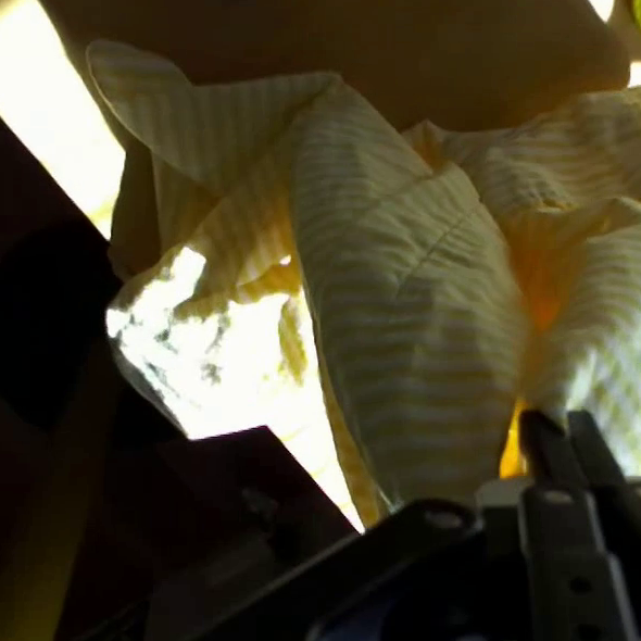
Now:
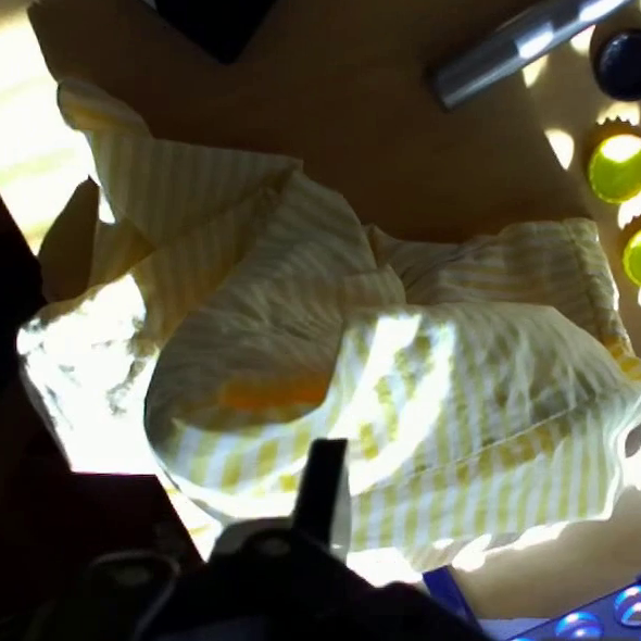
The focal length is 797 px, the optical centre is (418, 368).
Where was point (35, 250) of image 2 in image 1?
[104, 230]
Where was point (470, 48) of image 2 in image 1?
out of view
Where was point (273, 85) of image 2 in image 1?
out of view
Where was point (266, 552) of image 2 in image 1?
on the gripper
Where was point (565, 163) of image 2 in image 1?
[608, 7]
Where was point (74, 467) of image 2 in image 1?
[189, 435]
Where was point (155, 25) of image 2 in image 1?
out of view
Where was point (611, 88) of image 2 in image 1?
out of view
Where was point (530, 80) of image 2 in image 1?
out of view
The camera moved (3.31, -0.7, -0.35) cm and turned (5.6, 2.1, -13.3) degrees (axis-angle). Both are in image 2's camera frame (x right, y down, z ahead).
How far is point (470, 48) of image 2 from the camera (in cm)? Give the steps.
Match in image 1: out of view, so can't triangulate
Depth ≈ 34.3 cm
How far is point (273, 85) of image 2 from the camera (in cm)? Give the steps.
Match in image 1: out of view, so can't triangulate
Depth ≈ 34.9 cm
